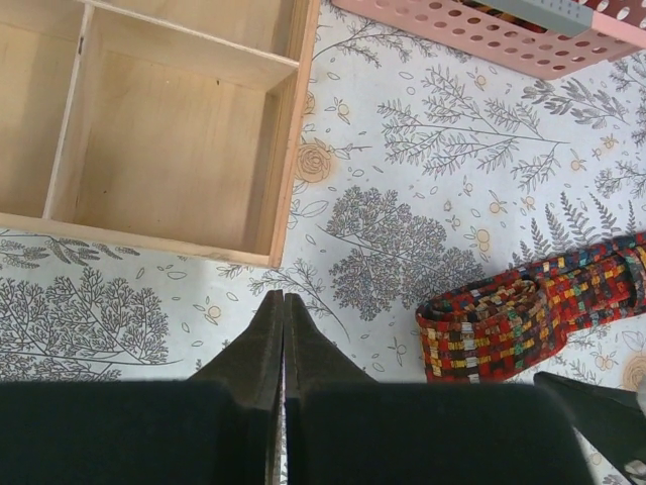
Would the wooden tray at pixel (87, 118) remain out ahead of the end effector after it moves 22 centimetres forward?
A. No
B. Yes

A

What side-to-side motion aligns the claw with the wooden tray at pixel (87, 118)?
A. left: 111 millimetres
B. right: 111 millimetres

A

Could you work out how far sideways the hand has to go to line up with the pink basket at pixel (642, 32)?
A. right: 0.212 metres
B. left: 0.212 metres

A

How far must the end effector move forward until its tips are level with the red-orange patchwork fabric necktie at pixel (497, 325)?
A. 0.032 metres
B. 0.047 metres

B

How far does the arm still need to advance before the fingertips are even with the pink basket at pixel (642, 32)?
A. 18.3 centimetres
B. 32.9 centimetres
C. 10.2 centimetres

A

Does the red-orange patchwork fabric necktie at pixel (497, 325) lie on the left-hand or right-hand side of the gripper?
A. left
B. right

B

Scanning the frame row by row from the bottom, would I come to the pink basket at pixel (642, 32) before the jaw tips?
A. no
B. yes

A

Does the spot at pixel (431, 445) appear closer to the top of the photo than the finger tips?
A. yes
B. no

B

